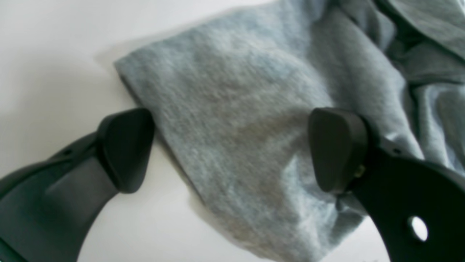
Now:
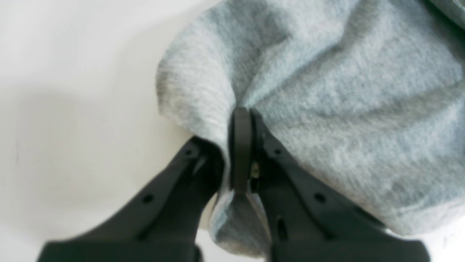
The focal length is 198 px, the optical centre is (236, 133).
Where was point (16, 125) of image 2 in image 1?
out of view
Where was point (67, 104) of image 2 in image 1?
out of view
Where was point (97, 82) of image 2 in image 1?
out of view
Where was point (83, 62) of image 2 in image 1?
out of view
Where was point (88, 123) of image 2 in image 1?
out of view
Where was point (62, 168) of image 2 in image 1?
out of view
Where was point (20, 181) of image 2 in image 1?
out of view
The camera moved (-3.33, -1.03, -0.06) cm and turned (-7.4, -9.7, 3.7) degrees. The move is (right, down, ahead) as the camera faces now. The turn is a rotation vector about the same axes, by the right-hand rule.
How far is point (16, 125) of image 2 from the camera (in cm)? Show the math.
In image 1: out of view, so can't triangulate
Depth by eye ≈ 12.2 cm
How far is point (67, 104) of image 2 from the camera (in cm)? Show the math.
In image 1: out of view, so can't triangulate
Depth by eye ≈ 12.3 cm
